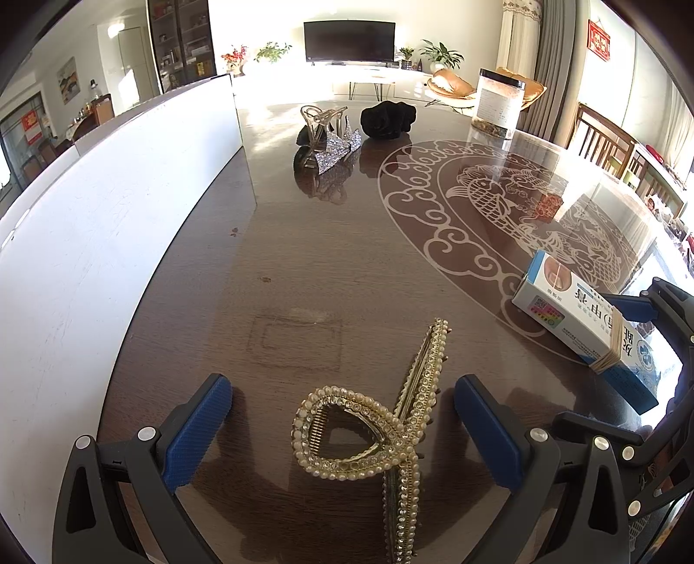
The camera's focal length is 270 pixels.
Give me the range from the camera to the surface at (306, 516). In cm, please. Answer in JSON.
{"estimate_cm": 8.3}

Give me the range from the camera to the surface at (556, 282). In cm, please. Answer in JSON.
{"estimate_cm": 12.1}

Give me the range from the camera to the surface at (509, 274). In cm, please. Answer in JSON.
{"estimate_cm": 15.6}

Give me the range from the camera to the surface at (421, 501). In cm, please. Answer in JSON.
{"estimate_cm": 8.6}

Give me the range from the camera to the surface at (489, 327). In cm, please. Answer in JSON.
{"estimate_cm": 13.3}

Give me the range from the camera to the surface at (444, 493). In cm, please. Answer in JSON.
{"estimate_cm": 8.7}

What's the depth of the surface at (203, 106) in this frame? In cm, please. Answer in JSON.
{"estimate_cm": 17.6}

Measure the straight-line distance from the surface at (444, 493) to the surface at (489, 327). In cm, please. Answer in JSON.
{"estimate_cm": 9.1}

